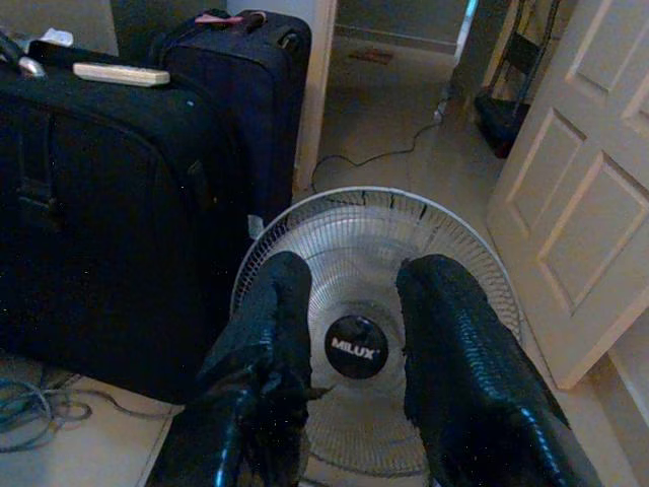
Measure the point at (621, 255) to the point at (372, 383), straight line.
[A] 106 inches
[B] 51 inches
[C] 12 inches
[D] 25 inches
[D]
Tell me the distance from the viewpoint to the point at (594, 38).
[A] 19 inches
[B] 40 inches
[B]
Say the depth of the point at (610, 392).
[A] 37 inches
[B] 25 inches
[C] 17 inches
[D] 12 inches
[A]
